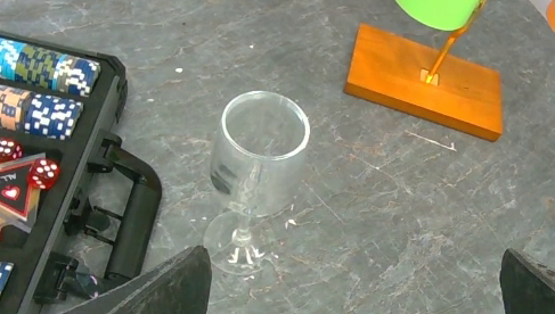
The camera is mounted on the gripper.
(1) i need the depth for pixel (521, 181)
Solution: about 585 millimetres
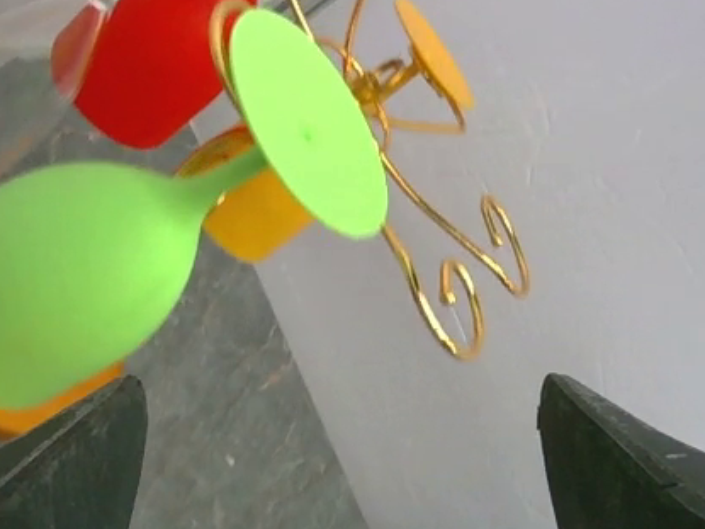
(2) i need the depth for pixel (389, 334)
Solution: about 756 millimetres
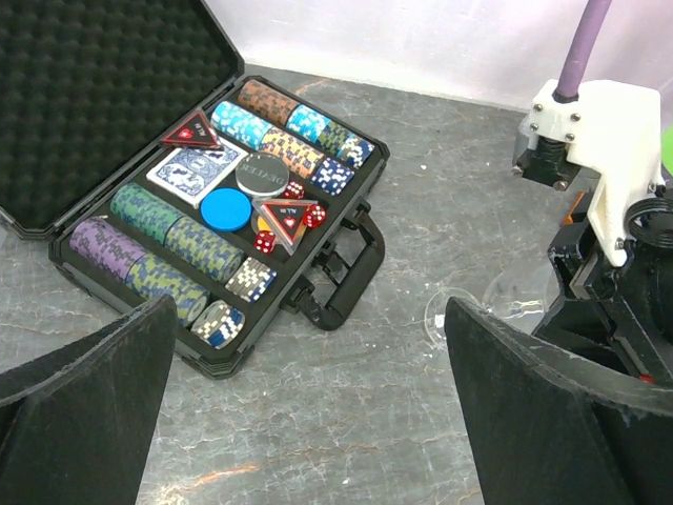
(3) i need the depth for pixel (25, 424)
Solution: about 69 millimetres
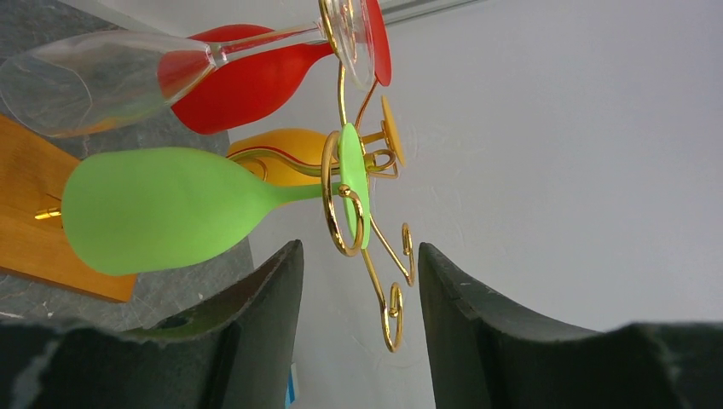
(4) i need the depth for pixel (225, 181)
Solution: about 178 millimetres
